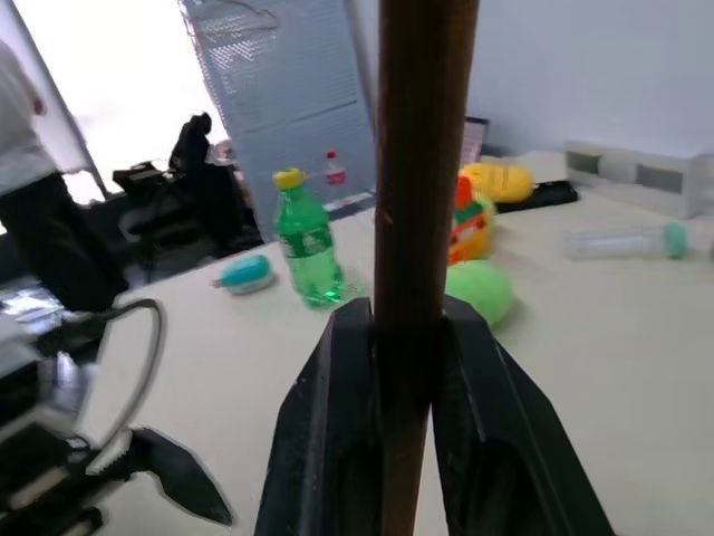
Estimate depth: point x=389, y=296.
0.074 metres.
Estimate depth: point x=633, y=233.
0.450 metres.
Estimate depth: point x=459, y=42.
0.060 metres.
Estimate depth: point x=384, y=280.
0.074 metres.
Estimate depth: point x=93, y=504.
0.209 metres.
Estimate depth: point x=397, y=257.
0.071 metres.
